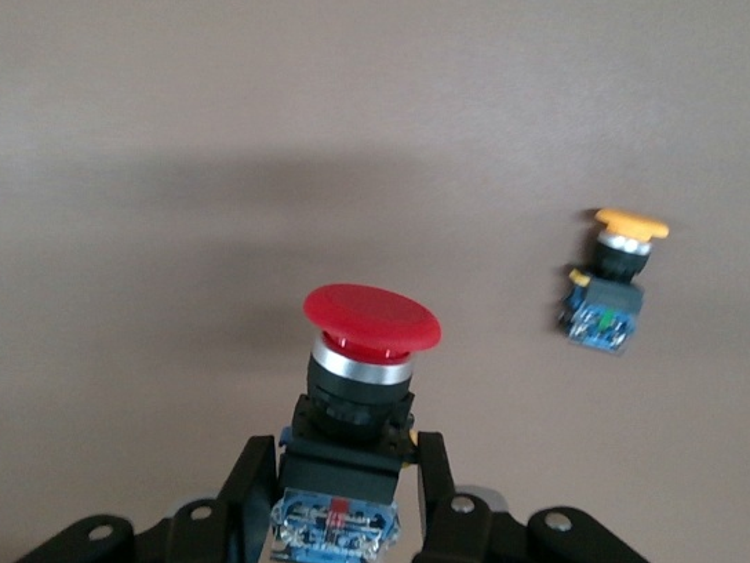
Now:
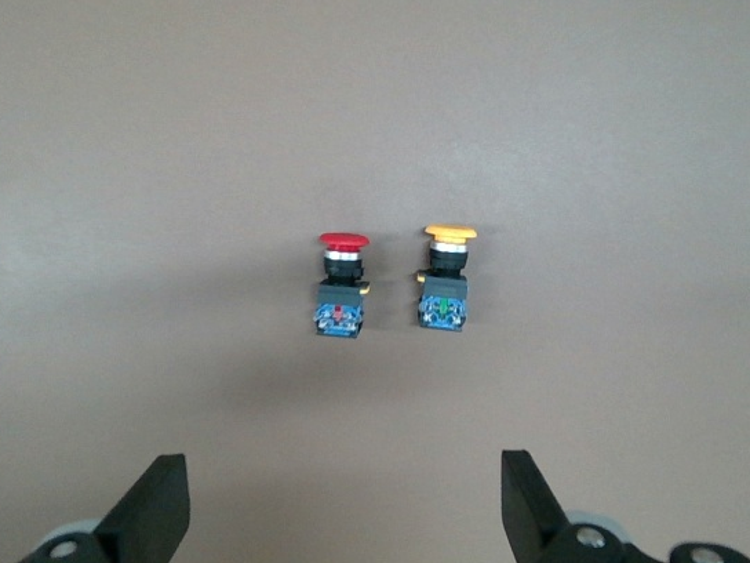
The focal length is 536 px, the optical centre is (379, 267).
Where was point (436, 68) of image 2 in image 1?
out of view
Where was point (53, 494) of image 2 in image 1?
[56, 477]
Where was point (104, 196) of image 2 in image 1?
[152, 107]
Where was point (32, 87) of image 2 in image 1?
out of view
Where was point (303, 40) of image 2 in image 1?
out of view
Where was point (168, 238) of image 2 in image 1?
[237, 176]
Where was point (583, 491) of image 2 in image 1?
[710, 549]
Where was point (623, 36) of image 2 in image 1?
out of view
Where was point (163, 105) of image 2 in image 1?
out of view
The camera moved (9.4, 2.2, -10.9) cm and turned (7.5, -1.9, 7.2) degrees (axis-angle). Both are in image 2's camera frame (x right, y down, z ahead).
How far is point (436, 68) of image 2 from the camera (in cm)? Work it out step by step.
Same point in image 1: out of view, so can't triangulate
Estimated depth ≈ 40.8 cm
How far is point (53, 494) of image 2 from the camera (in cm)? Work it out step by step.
Same point in image 1: (56, 477)
Lens distortion: small
Without the rotation = (56, 477) rotated by (-7.5, 1.9, -7.2) degrees = (93, 599)
Parallax in y = 599 - 494 = 105 px
Pixels from centre = 599 - 267 = 332 px
Depth = (focal length * move down - pixels from centre * move ahead) / parallax = (536 * 2.2 - 332 * (-10.9)) / 105 = (1179.2 - (-3618.8)) / 105 = 4798 / 105 = 45.7 cm
